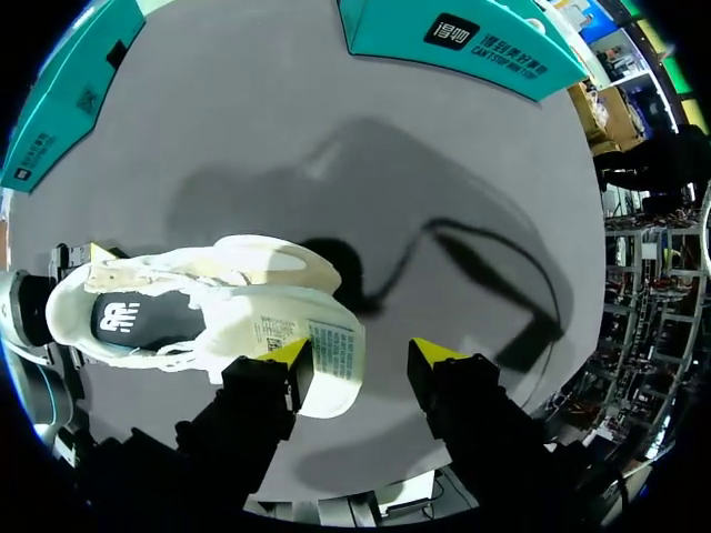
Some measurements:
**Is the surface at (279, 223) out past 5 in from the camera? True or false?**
true

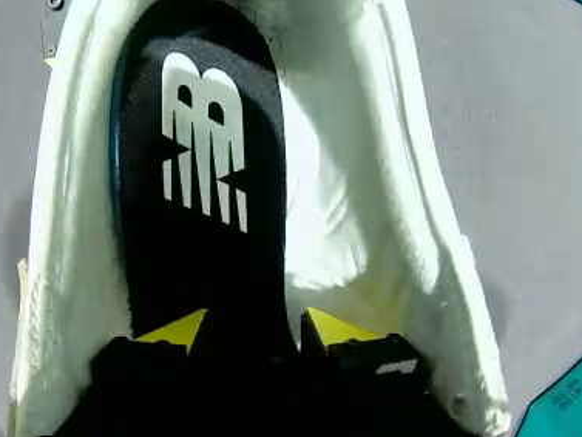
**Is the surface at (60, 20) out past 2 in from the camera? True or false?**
true

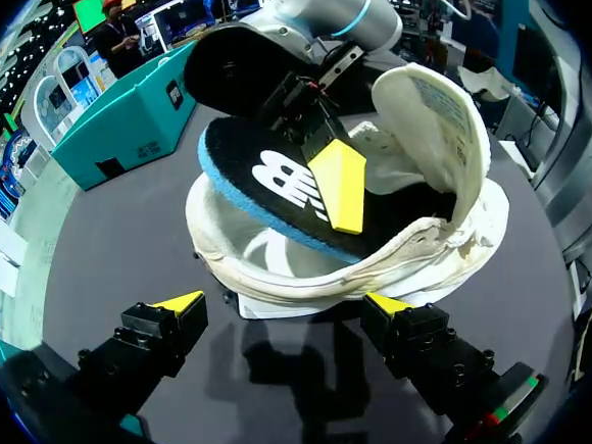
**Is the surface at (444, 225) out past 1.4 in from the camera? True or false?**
true

